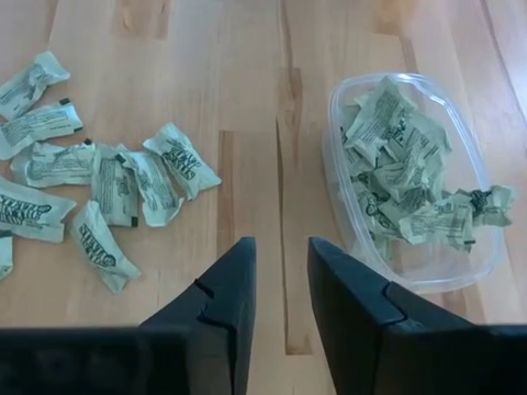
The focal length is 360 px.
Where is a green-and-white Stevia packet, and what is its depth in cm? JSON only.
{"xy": [27, 212], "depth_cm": 21.5}
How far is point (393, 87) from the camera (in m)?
0.224
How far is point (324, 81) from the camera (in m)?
0.294
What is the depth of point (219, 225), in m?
0.239
